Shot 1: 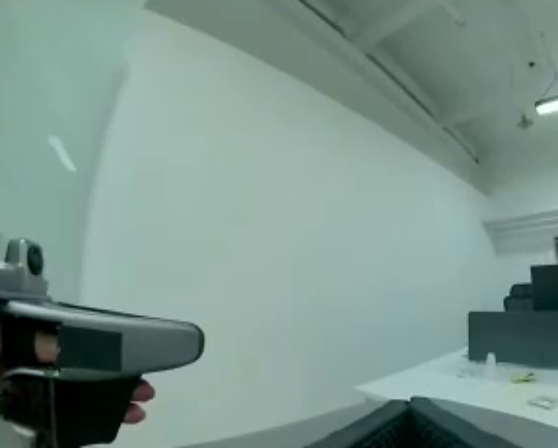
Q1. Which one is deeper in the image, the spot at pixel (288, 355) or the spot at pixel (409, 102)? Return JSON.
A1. {"answer": "spot at pixel (409, 102)"}

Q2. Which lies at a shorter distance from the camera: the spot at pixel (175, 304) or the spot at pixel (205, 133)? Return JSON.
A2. {"answer": "spot at pixel (175, 304)"}

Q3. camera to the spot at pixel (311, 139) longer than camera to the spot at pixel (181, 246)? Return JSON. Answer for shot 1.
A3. {"answer": true}

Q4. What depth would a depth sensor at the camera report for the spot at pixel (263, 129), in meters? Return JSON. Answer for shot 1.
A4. {"answer_m": 1.8}

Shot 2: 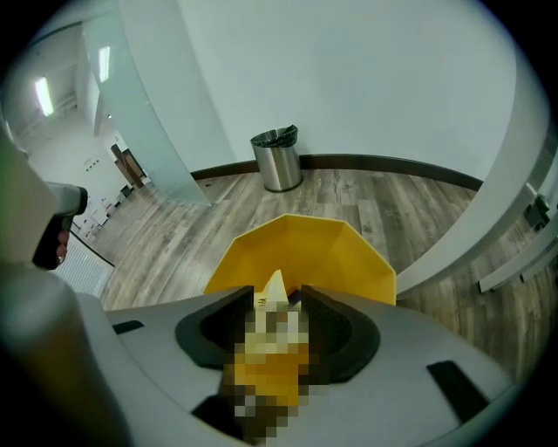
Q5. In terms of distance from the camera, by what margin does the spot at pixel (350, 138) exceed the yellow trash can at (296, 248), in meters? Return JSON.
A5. {"answer_m": 0.4}

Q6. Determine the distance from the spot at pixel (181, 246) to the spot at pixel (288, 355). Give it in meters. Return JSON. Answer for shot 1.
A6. {"answer_m": 0.8}

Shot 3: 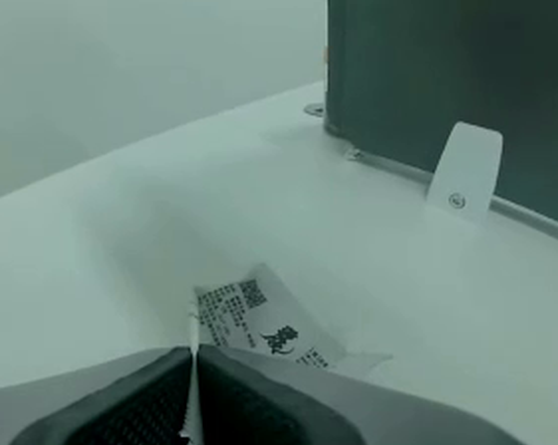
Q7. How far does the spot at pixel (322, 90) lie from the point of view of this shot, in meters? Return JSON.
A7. {"answer_m": 0.5}

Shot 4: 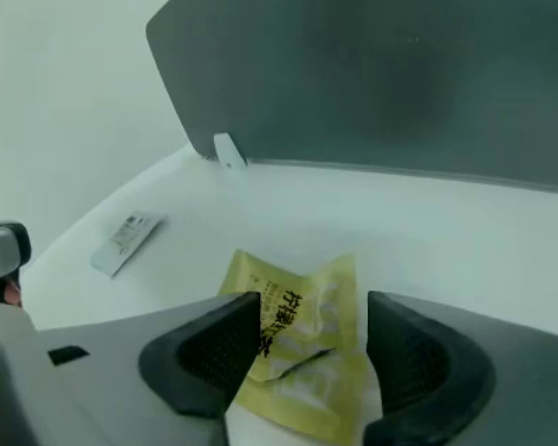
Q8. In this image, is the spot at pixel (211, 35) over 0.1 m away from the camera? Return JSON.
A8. {"answer": true}

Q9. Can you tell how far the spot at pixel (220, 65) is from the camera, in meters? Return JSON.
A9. {"answer_m": 0.2}

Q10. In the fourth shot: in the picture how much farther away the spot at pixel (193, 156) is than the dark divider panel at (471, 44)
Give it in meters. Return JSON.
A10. {"answer_m": 0.4}

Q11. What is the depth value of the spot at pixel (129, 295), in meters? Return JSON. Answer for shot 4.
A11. {"answer_m": 0.2}

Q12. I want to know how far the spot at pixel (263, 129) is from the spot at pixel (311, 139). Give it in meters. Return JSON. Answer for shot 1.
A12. {"answer_m": 0.4}

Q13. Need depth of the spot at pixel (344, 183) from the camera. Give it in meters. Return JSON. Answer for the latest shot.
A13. {"answer_m": 0.2}

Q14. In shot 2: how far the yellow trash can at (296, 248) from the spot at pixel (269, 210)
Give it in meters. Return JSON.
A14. {"answer_m": 0.4}

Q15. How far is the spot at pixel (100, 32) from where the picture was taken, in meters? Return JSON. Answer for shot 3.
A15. {"answer_m": 0.3}

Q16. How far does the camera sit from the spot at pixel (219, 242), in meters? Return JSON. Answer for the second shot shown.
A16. {"answer_m": 0.6}

